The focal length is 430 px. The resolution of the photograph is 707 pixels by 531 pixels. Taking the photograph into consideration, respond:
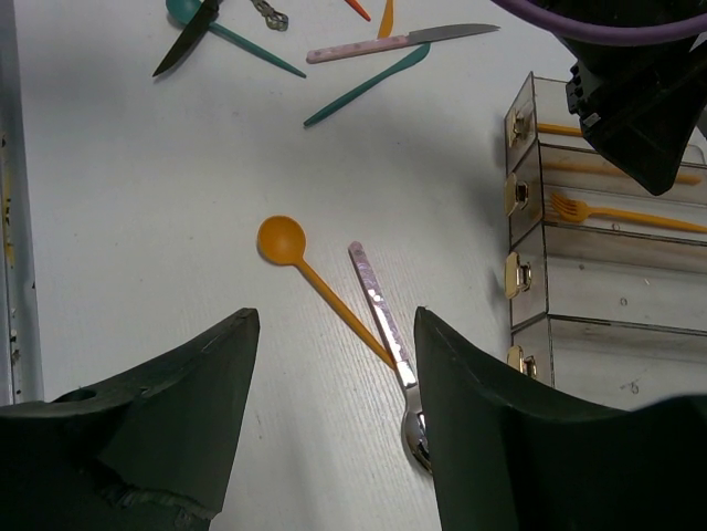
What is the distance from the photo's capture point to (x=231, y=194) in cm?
41.2

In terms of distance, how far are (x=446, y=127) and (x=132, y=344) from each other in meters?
0.369

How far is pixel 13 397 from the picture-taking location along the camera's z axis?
1.114 ft

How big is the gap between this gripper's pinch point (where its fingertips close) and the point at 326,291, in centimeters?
23.1

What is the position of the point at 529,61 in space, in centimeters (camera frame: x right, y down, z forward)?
(20.6, -24.7, 50.3)

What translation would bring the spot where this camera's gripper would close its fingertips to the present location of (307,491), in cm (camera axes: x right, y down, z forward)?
(-2.9, 15.1, 17.9)

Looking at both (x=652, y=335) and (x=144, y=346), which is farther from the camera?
(x=652, y=335)

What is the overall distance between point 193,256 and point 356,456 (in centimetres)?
22.1

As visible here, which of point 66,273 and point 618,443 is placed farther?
point 66,273

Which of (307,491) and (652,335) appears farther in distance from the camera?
(652,335)

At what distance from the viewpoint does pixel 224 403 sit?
0.112m

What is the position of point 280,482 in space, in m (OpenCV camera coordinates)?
(-0.056, 0.161, 0.329)

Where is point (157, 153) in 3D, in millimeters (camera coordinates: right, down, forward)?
(-193, -116, 422)

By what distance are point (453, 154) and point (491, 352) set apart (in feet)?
0.673

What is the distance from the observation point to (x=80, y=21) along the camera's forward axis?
0.473m

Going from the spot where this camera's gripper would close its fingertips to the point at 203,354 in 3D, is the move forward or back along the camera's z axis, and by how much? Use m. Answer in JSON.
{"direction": "back", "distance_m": 0.050}

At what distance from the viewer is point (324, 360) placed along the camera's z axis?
14.34 inches

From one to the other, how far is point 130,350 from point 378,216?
0.246 meters

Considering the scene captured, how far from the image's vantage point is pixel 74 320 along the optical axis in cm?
36.0

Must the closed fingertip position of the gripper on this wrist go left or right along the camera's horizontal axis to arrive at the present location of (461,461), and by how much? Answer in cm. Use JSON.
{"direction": "right", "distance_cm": 2.8}

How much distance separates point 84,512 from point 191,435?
3.0cm

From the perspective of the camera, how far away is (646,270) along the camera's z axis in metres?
0.417

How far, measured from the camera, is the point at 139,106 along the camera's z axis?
1.442 ft

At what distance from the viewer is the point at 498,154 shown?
45.3 cm

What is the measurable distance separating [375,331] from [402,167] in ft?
0.561

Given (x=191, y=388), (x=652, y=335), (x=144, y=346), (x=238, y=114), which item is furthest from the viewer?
(x=238, y=114)

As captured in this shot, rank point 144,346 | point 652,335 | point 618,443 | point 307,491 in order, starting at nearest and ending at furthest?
point 618,443, point 307,491, point 144,346, point 652,335
